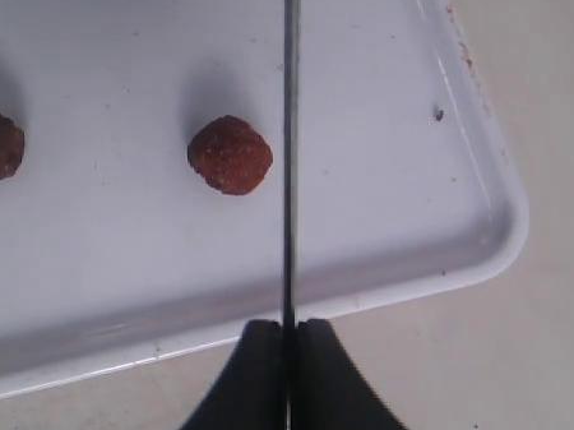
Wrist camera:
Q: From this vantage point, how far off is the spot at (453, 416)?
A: Somewhere near 22.2cm.
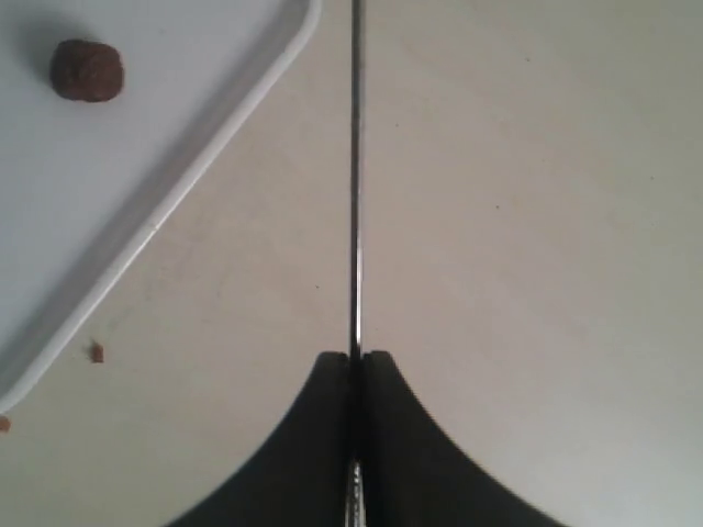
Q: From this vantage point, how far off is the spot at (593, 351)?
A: Somewhere near 31.3cm.
